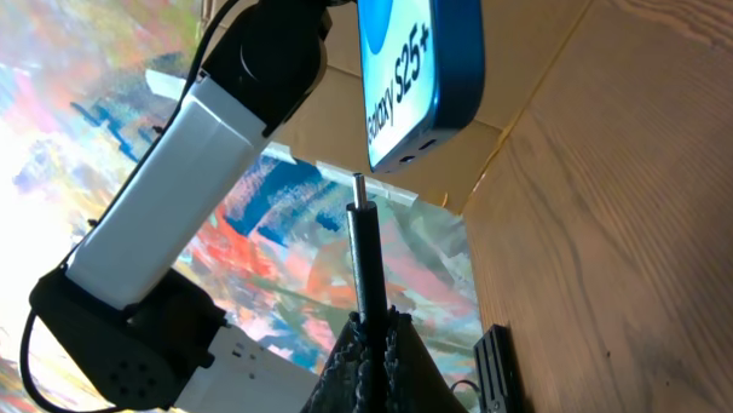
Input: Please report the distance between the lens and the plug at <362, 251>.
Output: The distance between the lens and the plug at <362, 251> is 8.8 cm.
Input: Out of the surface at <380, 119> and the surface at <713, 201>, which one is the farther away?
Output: Of the surface at <380, 119> and the surface at <713, 201>, the more remote from the camera is the surface at <713, 201>.
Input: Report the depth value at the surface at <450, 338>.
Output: Looking through the camera, the surface at <450, 338> is about 113.9 cm away.
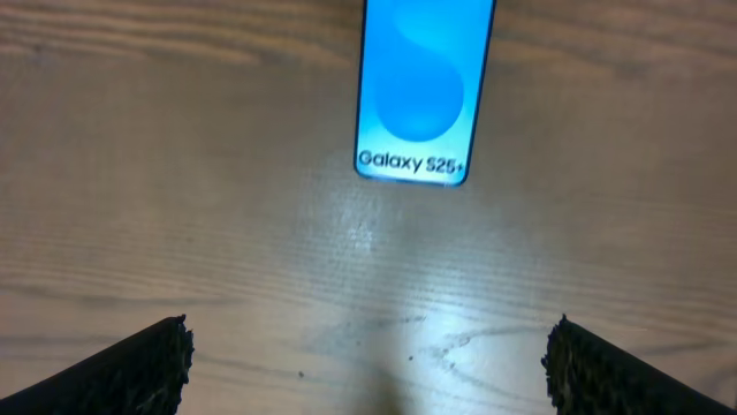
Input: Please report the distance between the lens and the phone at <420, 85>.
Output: The distance between the lens and the phone at <420, 85> is 22.7 cm.
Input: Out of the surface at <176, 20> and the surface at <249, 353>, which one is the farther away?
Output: Of the surface at <176, 20> and the surface at <249, 353>, the more remote from the camera is the surface at <249, 353>.
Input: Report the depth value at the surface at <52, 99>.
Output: Looking through the camera, the surface at <52, 99> is about 26.1 cm away.
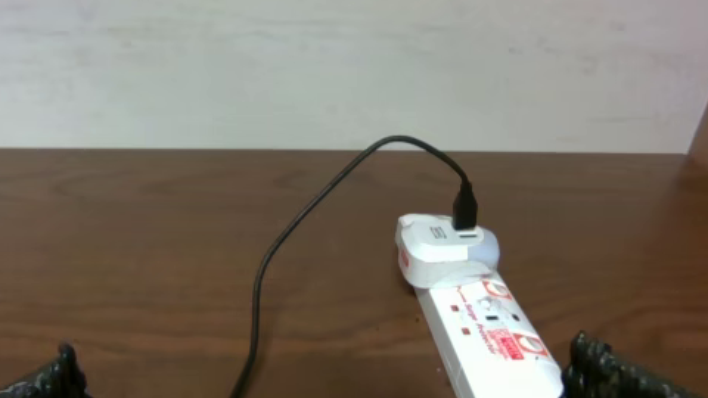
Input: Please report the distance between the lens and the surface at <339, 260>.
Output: The distance between the lens and the surface at <339, 260> is 42.0 cm.
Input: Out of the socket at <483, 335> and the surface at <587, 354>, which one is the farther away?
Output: Of the socket at <483, 335> and the surface at <587, 354>, the more remote from the camera is the socket at <483, 335>.
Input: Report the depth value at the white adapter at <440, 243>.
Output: Looking through the camera, the white adapter at <440, 243> is about 34.9 cm away.
